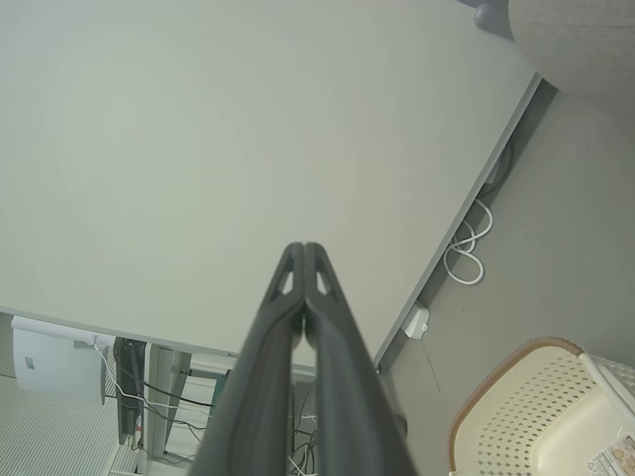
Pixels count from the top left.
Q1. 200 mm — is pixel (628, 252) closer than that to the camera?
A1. no

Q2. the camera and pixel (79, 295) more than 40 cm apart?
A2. yes

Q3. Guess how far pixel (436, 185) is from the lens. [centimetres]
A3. In camera coordinates, pixel (436, 185) has a depth of 71.9 cm.

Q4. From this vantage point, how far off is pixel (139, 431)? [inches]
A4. Along the camera's viewing axis, pixel (139, 431) is 43.2 in out.

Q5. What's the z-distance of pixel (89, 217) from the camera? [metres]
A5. Seen from the camera, pixel (89, 217) lies at a depth of 0.701 m.

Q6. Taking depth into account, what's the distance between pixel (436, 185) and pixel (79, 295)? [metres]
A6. The actual distance between pixel (436, 185) and pixel (79, 295) is close to 0.928 m.

